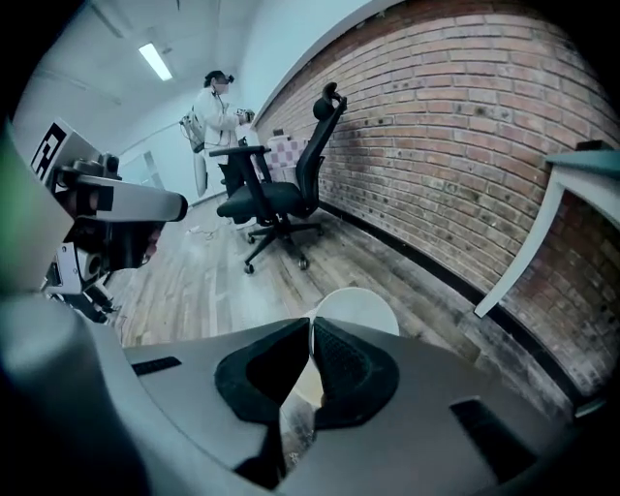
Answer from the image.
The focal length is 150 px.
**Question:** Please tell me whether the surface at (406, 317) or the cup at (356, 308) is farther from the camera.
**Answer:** The surface at (406, 317).

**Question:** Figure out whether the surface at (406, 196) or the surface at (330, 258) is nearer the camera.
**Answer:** The surface at (406, 196).

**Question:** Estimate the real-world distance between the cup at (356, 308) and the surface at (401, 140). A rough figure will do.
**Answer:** 0.87 metres.

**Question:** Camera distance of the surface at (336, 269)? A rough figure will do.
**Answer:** 0.89 metres.

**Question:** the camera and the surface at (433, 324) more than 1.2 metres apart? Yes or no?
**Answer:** No.

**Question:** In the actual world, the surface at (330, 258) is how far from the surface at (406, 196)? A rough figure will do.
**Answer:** 0.60 metres.

